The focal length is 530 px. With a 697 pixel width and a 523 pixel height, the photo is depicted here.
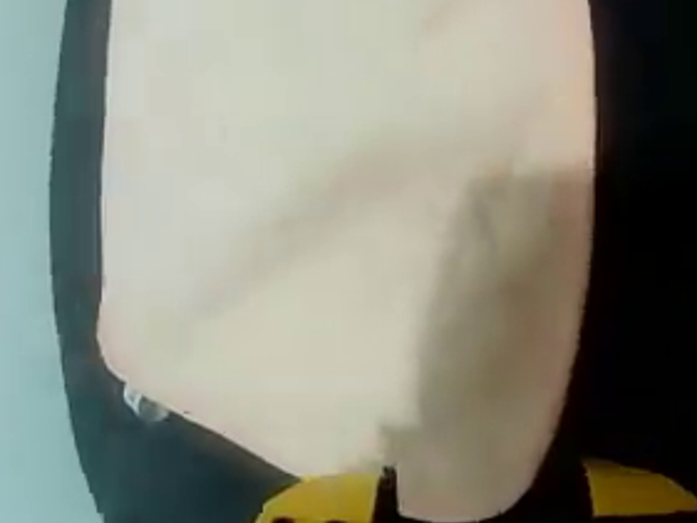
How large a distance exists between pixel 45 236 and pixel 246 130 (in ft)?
1.722

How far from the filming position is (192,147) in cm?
23.6

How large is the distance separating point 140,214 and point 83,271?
197 mm

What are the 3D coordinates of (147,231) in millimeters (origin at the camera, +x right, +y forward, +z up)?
(-111, 272, 15)

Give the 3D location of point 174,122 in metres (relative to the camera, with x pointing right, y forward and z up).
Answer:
(-0.091, 0.251, 0.067)

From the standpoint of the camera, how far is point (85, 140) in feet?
1.361

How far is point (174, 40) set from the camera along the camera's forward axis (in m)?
0.257

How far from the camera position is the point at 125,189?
0.974 ft

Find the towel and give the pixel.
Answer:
(350, 112)

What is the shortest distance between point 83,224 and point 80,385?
18.7 centimetres

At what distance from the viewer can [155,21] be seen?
10.96 inches

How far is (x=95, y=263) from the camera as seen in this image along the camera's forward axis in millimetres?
395

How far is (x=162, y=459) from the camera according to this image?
1.063 ft

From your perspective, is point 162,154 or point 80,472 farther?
point 80,472

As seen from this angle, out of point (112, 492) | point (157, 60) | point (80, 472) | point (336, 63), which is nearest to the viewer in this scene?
point (336, 63)

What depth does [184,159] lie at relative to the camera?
24.0cm

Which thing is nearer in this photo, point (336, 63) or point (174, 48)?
point (336, 63)

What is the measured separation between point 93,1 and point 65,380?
0.429 m
